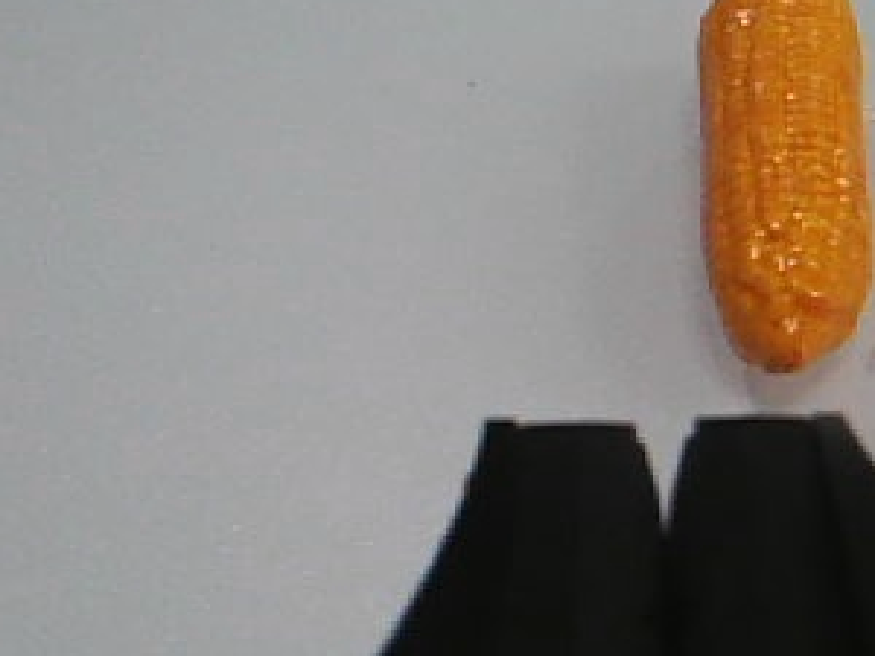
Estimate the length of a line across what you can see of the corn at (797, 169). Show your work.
Real size ≈ 3.7 cm
Endpoints: (705, 172), (865, 168)
Size in pixels = √((865 − 705)² + (172 − 168)²) = 160 px
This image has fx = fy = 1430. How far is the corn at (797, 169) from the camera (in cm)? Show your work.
Depth = focal length × real size ÷ size in pixels = 1430 × 3.7 ÷ 160 = 33.1 cm
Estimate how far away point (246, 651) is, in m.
0.283
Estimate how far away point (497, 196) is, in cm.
39.1
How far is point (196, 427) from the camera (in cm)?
33.3
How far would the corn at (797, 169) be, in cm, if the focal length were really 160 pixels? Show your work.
Depth = focal length × real size ÷ size in pixels = 160 × 3.7 ÷ 160 = 3.7 cm
